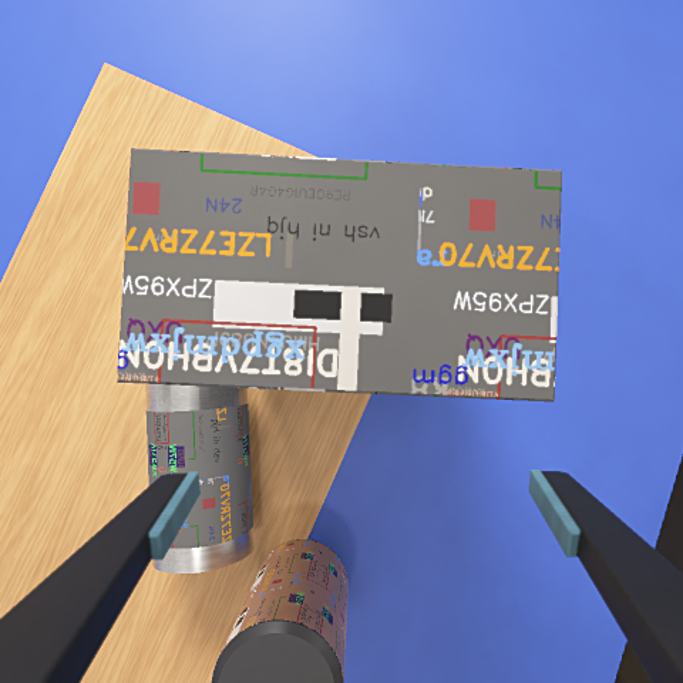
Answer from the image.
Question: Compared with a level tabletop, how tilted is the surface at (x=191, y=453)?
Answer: ~8 degrees

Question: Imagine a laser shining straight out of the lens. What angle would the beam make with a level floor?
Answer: ~87 degrees

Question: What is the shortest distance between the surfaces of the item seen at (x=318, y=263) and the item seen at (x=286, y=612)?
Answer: ~12.3 cm

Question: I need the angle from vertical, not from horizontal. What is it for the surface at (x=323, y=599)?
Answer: ~0 degrees

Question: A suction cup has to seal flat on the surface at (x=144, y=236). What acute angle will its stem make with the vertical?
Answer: ~0 degrees

